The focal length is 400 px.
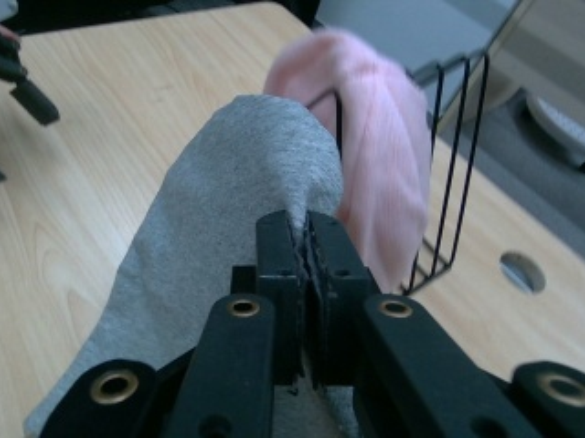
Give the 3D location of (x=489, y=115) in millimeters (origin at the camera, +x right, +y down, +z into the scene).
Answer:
(841, -445, 1770)

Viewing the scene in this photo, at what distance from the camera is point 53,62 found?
0.444 metres

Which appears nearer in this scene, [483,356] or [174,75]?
[483,356]

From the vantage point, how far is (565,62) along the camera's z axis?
1.212 meters

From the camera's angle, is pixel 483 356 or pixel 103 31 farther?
pixel 103 31

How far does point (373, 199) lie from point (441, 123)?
1.491 m

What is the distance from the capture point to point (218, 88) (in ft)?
1.599

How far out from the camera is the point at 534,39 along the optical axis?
1.246 meters

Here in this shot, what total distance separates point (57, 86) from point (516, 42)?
1.350 meters

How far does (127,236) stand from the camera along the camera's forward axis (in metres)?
0.334

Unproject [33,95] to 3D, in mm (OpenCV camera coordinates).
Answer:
(-228, -109, 331)

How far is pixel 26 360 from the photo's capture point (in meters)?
0.258

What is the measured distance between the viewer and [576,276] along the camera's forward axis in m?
0.444

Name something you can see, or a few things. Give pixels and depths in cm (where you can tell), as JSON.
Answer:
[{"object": "pink hat", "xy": [382, 137], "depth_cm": 20.2}, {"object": "grey fabric", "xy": [225, 203]}]

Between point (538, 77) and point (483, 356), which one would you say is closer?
point (483, 356)

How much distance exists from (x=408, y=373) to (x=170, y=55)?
1.760 feet

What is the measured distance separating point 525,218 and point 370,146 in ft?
1.209

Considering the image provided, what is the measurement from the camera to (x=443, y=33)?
4.608ft
